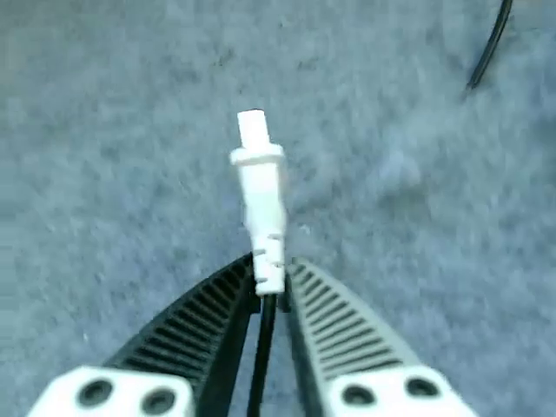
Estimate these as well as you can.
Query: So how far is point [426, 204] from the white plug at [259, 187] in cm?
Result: 6.3
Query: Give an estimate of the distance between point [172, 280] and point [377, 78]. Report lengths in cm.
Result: 11.4
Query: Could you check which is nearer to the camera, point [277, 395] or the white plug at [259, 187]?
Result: white plug at [259, 187]
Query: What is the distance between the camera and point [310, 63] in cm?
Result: 16.1
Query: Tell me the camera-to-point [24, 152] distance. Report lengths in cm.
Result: 20.2
